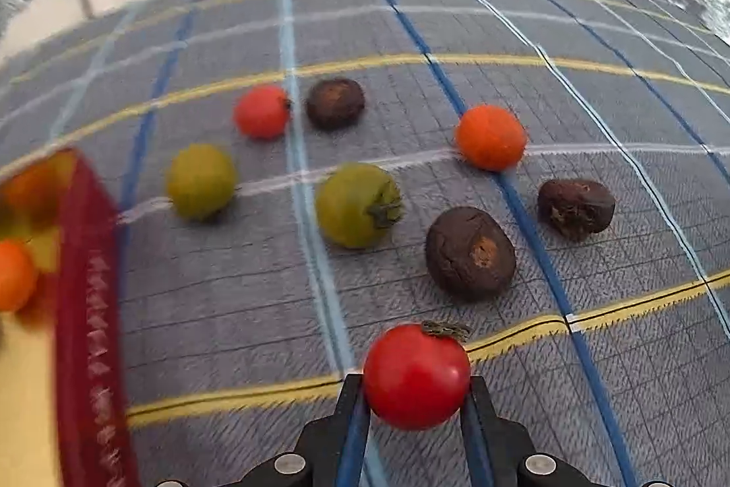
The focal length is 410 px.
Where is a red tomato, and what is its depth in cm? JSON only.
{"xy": [416, 375], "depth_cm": 10.6}
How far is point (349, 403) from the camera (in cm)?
10.3
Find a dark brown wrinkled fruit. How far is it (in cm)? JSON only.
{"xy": [471, 259], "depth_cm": 15.6}
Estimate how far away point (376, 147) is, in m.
0.217
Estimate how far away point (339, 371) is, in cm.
15.3
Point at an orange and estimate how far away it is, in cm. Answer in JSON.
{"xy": [489, 136], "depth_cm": 19.3}
